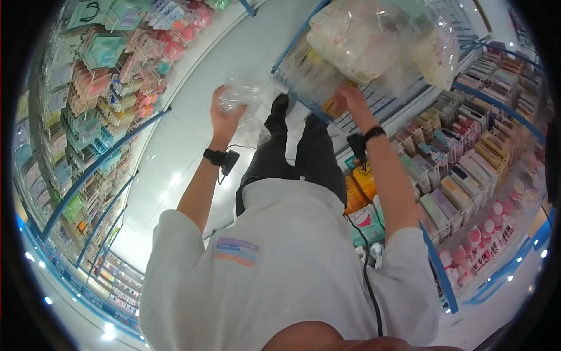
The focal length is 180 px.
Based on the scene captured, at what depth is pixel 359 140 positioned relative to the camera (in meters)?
0.453

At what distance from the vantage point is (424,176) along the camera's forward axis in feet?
2.820

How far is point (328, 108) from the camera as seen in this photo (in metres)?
0.740

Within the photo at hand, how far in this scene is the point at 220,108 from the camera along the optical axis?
399 mm

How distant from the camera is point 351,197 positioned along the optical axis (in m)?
1.214

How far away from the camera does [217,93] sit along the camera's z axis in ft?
1.306

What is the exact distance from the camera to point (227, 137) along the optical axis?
0.441m

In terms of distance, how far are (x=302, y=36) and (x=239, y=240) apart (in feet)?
2.235

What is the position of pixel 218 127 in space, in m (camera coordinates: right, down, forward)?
(-0.173, -0.093, 0.425)

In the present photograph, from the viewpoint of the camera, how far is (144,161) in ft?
6.111

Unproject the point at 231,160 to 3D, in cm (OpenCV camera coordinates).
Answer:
(-15.2, -1.0, 47.8)

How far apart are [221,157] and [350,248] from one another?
0.377 metres

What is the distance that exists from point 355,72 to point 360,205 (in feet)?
3.282

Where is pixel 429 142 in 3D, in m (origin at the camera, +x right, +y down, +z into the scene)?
(1.151, -0.175, 1.099)

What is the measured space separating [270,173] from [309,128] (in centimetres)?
47.4

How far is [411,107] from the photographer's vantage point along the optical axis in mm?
1187
